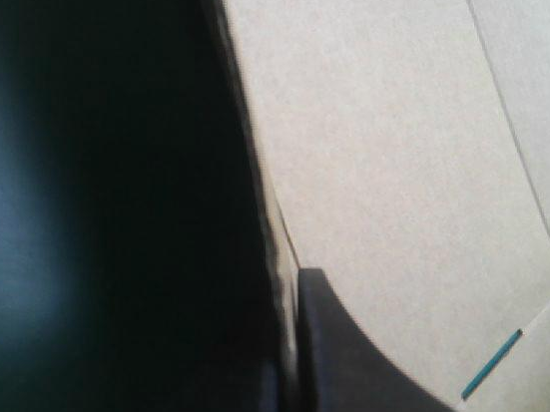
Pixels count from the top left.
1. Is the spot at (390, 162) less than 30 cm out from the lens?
Yes.
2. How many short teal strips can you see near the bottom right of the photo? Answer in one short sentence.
There is one short teal strip.
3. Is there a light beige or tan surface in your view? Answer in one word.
Yes
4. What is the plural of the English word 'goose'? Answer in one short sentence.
The plural of 'goose' is 'geese'.
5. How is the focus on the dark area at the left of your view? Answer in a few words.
Blurry and out of focus.
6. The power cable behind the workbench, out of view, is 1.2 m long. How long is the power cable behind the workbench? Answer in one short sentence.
The power cable is 1.2 m long.
